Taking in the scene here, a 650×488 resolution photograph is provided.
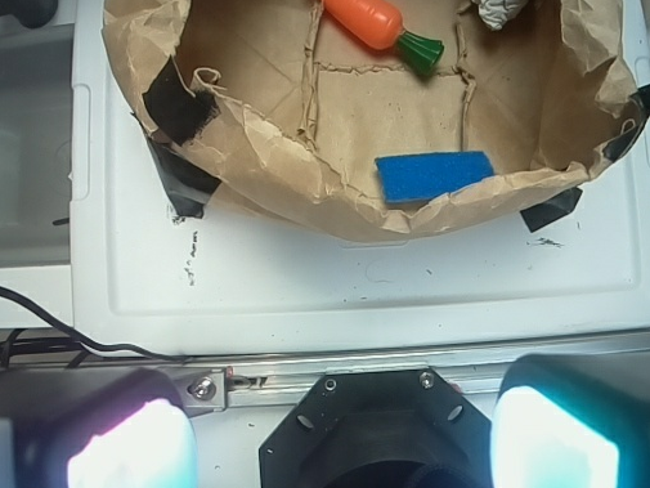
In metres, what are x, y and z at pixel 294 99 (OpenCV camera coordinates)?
(-0.021, -0.098, 0.289)

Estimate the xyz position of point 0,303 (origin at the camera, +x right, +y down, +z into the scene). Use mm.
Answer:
(-229, 42, 286)

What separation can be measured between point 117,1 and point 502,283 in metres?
0.271

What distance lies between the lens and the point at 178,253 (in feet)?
0.936

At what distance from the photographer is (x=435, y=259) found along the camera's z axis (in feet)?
0.922

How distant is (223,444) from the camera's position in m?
0.275

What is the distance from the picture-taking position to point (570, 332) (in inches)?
10.87

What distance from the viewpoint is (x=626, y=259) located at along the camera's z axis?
0.279m

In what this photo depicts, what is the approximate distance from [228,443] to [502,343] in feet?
0.632

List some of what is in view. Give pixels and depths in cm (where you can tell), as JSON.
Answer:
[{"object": "bag", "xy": [323, 180], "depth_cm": 16.3}, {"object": "sink", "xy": [0, 162]}]

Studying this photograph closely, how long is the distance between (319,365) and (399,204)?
4.58 inches

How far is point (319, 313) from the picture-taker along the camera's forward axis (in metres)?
0.280

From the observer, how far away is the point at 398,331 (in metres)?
0.278

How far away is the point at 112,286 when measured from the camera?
28.4cm

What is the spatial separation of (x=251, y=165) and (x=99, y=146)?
0.181 m
